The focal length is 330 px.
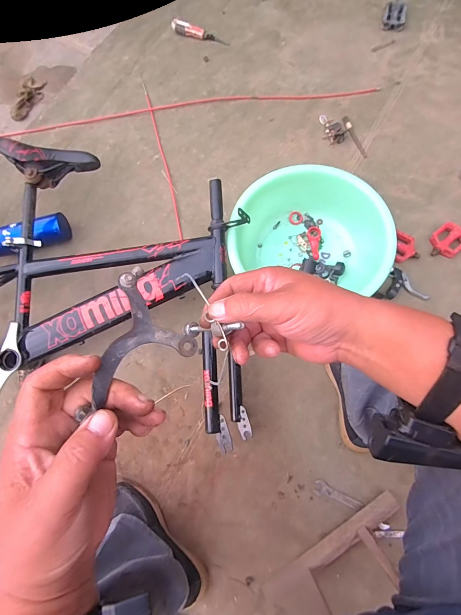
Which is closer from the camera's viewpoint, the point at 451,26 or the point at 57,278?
the point at 57,278

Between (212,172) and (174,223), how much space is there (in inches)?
7.32

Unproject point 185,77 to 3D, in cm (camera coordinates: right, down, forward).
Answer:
(-13.4, -68.1, 98.1)

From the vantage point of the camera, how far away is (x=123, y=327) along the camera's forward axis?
2.580 ft

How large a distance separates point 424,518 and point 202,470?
48.4 centimetres

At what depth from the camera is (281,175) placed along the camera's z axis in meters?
0.790

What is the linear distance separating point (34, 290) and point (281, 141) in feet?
2.514

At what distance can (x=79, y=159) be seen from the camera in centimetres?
74.2

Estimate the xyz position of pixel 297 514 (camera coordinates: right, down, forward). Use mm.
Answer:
(139, 430, 685)

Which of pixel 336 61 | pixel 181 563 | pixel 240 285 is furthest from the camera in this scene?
pixel 336 61

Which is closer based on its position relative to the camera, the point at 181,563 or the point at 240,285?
the point at 240,285

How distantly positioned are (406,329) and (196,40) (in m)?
1.167

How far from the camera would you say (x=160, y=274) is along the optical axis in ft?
2.347

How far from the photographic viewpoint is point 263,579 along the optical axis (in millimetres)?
662

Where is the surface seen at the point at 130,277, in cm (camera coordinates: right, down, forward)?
(-7.3, -2.2, 24.1)

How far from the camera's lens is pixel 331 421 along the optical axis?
73.1cm

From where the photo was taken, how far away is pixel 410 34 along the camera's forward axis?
3.344 feet

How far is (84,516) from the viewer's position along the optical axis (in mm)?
199

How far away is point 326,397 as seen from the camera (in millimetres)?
739

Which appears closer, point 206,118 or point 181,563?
point 181,563

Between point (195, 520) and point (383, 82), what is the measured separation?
4.125 ft

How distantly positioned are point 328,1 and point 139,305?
1.340 meters

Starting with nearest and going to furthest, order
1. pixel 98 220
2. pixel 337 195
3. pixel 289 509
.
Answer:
pixel 289 509
pixel 337 195
pixel 98 220
